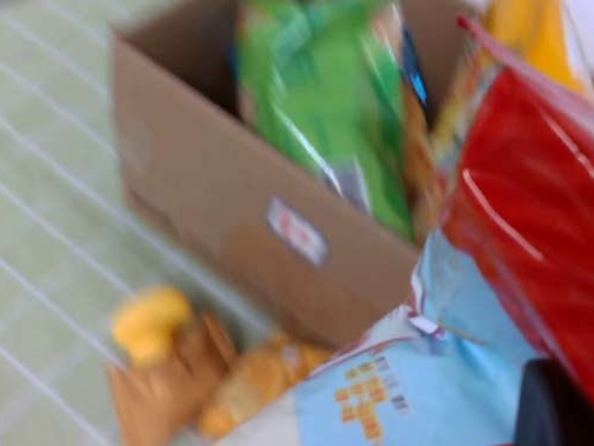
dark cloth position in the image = No dark cloth in this image.
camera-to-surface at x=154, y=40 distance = 44 cm.
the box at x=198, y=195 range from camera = 46 cm.
